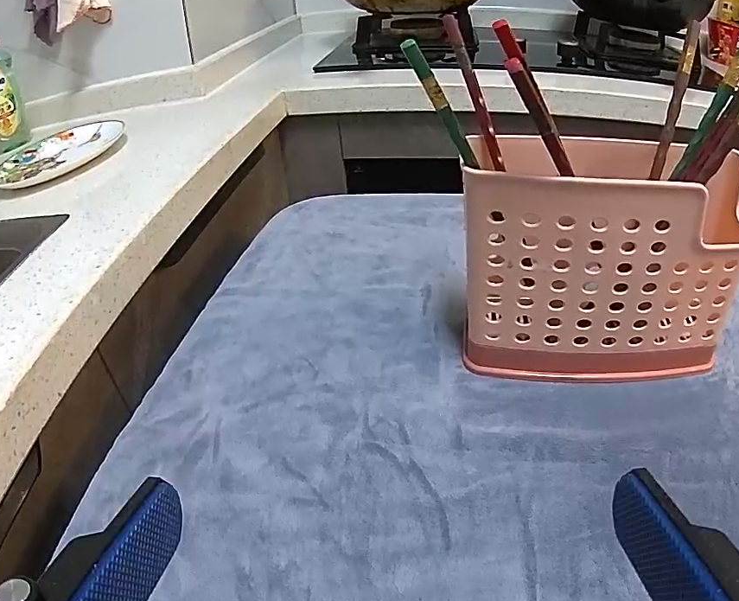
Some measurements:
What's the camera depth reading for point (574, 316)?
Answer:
30.2 centimeters
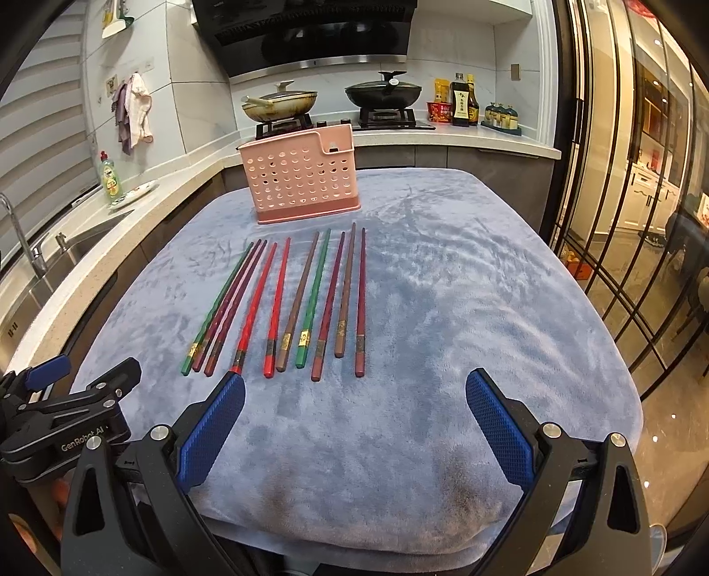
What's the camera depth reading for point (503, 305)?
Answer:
25.2 centimeters
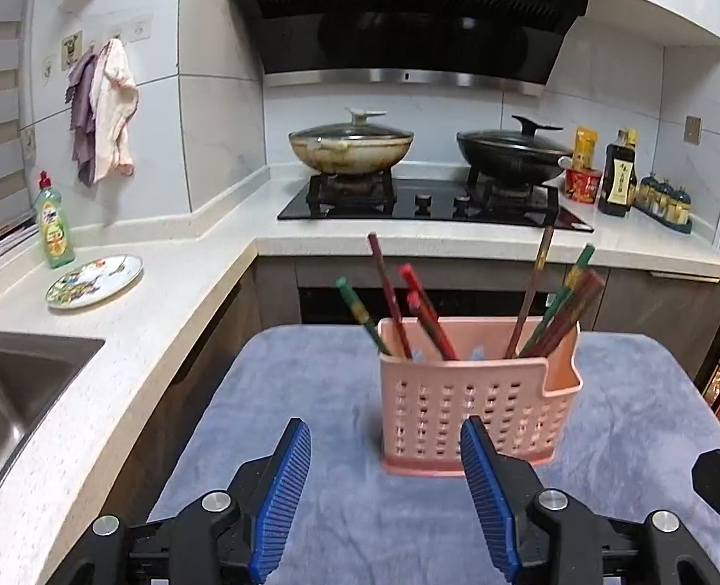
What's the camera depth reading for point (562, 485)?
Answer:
31.5 centimeters
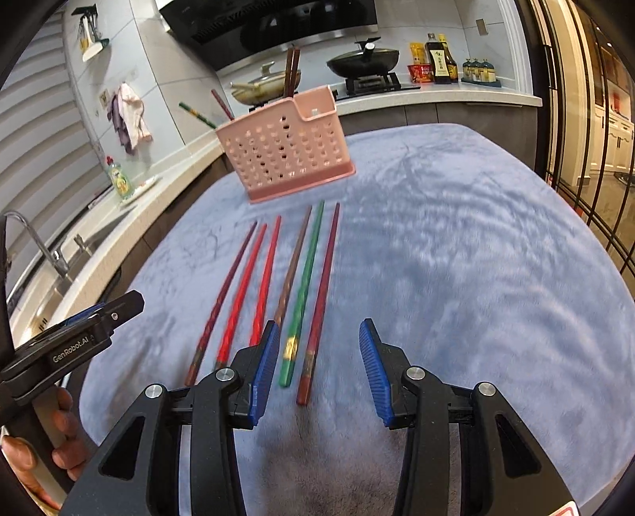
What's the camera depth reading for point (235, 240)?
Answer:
32.0 centimeters
